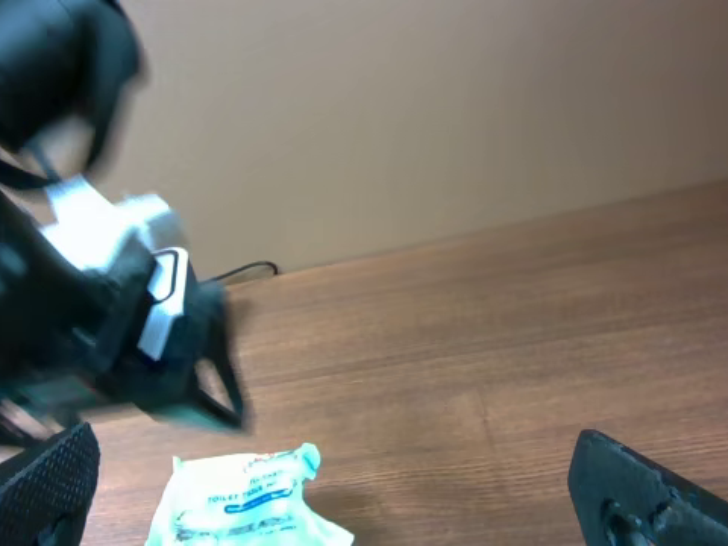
Comparing the spot at pixel (634, 50) with the spot at pixel (34, 375), the nearer to the camera is the spot at pixel (34, 375).
The camera sees the spot at pixel (172, 100) at a depth of 54 cm.
From the lens, the spot at pixel (590, 355) is about 38 cm away.
